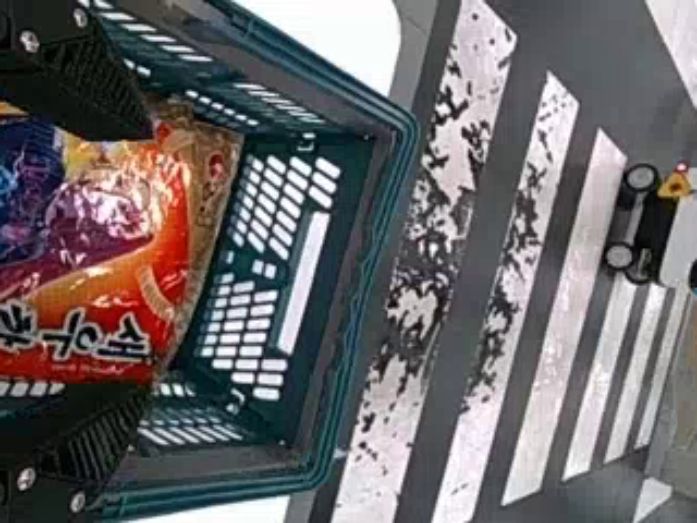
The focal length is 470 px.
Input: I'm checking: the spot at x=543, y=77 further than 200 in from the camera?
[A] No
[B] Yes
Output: A
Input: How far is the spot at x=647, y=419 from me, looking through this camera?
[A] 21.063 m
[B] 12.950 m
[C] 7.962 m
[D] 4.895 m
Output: D
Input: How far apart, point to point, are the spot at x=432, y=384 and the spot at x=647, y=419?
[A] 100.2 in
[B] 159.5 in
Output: B
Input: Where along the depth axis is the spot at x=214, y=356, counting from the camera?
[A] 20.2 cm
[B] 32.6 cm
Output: B
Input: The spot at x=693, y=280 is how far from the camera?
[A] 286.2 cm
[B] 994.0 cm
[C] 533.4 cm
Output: A
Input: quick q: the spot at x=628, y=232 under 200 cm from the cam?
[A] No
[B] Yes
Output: A
